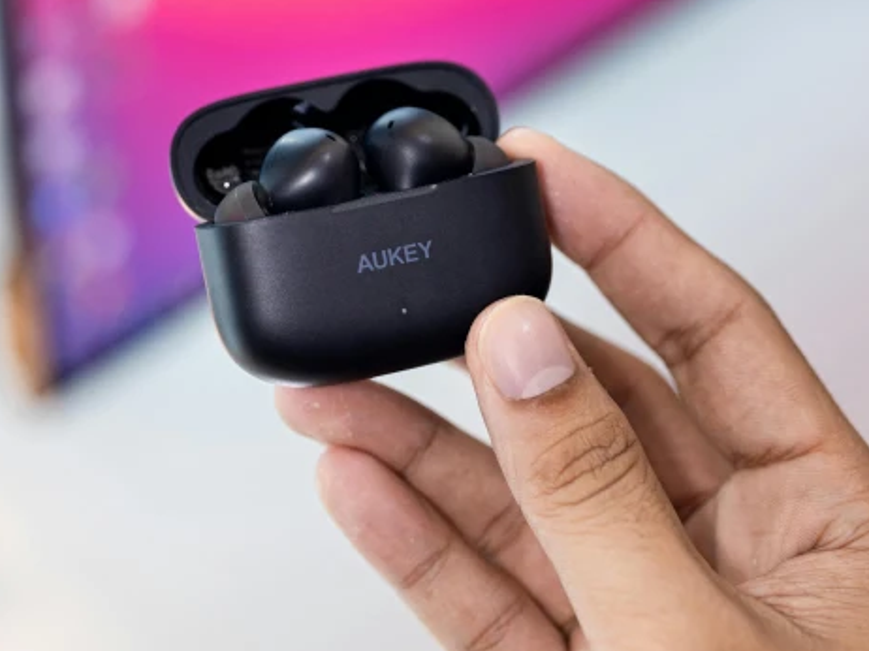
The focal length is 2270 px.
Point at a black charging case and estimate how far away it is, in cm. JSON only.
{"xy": [360, 245], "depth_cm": 38.7}
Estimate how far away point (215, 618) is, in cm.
51.0
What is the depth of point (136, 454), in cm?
56.0
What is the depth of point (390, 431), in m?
0.448
